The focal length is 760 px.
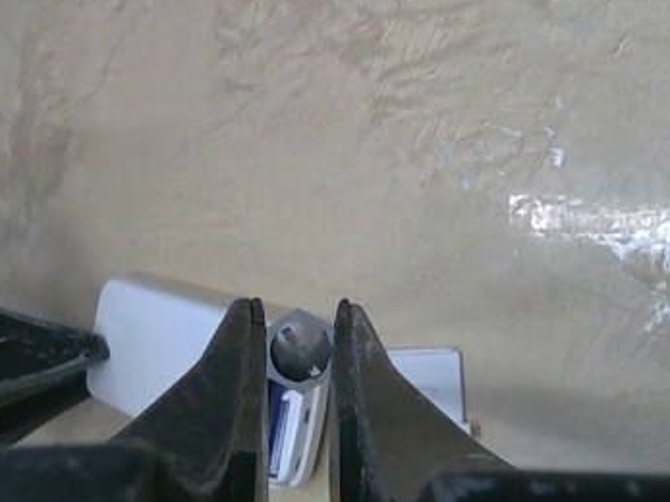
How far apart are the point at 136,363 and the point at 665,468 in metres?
0.20

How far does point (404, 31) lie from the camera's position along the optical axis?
257 mm

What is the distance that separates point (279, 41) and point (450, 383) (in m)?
0.15

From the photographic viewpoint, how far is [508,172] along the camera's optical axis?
226 mm

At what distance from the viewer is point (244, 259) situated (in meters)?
0.30

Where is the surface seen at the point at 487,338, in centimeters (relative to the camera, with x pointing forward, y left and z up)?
(22.4, -4.4, -2.6)

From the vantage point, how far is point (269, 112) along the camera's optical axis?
298 millimetres

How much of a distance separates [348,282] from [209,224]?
0.08m

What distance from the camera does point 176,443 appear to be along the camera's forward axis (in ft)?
0.27

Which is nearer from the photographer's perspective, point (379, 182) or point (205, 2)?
point (379, 182)

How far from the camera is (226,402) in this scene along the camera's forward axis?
0.10 meters

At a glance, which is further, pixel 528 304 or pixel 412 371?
pixel 412 371

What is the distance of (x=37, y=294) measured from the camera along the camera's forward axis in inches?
15.93

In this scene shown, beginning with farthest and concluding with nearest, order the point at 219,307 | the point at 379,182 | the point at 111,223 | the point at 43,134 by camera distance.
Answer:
the point at 43,134 > the point at 111,223 > the point at 219,307 > the point at 379,182

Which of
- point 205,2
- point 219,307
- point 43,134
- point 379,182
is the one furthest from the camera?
point 43,134

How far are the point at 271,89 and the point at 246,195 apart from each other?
0.142ft

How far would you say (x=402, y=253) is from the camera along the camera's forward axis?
248mm

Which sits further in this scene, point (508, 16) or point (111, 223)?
point (111, 223)

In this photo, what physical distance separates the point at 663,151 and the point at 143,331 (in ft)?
0.67

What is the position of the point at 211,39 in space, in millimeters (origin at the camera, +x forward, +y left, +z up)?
(328, 54, 92)

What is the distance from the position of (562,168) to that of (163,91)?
0.20 meters

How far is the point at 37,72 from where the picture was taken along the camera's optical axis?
0.43m

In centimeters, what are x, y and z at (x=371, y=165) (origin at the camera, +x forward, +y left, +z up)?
(26.1, -1.2, 3.0)
